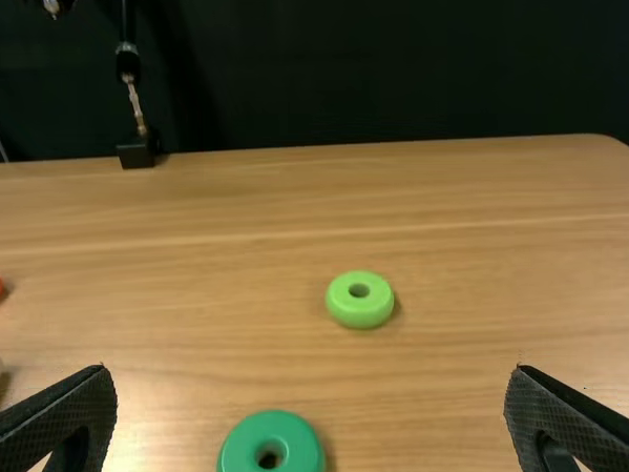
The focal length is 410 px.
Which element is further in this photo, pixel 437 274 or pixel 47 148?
pixel 47 148

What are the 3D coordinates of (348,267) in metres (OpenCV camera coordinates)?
(0.031, 0.029, 0.376)

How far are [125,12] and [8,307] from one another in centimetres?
43.1

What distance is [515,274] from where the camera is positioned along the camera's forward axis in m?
0.36

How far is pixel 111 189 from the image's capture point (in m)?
0.52

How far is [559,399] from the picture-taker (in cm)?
7.4

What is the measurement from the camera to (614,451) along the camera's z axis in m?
0.06

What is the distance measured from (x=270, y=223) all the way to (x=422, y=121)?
0.41 meters

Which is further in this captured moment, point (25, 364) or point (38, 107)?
point (38, 107)

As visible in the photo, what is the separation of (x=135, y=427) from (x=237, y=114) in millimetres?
569

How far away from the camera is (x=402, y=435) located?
24.2 cm

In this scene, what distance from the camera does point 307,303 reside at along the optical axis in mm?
338

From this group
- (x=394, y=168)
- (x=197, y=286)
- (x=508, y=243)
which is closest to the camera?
(x=197, y=286)

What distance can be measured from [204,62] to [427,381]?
1.985 ft

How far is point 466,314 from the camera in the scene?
32.2cm

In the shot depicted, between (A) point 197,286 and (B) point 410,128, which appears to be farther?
(B) point 410,128

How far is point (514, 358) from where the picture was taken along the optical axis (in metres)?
0.28

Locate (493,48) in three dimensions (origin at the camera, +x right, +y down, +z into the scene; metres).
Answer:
(0.288, -0.302, 0.657)

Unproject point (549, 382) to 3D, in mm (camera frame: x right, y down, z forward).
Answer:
(47, 29, 80)

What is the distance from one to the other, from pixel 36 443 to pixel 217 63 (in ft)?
2.25

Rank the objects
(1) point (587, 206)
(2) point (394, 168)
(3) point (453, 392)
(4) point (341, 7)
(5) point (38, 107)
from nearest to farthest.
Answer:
(3) point (453, 392) → (1) point (587, 206) → (2) point (394, 168) → (4) point (341, 7) → (5) point (38, 107)

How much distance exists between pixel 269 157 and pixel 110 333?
1.138ft

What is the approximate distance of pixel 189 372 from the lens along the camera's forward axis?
28.3 centimetres
